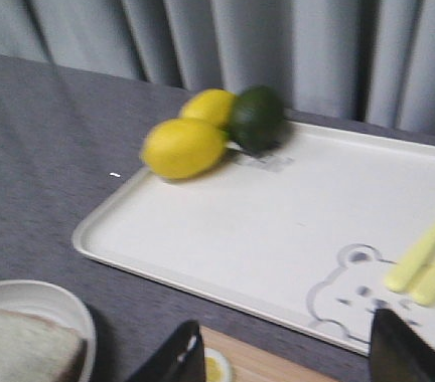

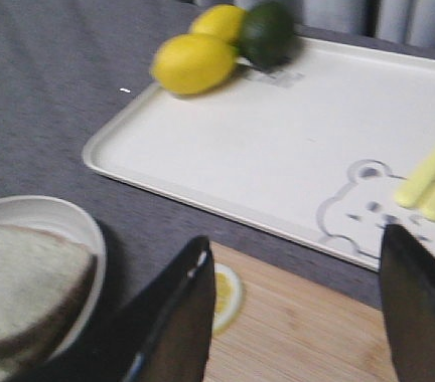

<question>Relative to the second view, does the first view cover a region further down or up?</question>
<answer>up</answer>
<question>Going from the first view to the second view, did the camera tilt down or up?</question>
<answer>down</answer>
